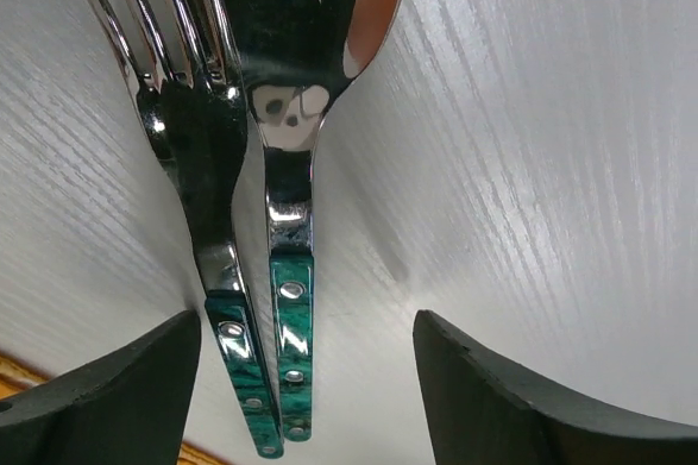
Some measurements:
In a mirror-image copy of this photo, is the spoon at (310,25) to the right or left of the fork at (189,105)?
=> left
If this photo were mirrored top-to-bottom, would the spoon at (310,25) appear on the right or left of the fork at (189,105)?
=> right
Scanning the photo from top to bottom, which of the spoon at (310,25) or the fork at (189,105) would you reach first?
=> the spoon
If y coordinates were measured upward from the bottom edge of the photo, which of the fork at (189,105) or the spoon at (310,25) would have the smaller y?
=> the fork
